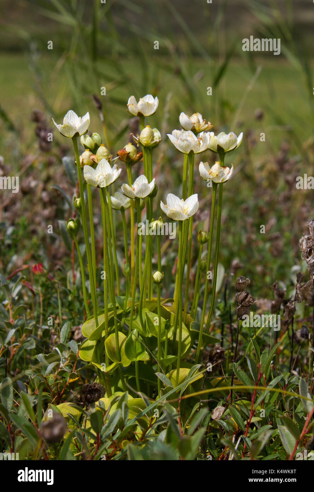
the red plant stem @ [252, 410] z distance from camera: 16.6 inches
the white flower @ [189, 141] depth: 16.1 inches
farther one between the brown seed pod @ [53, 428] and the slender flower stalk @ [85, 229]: the slender flower stalk
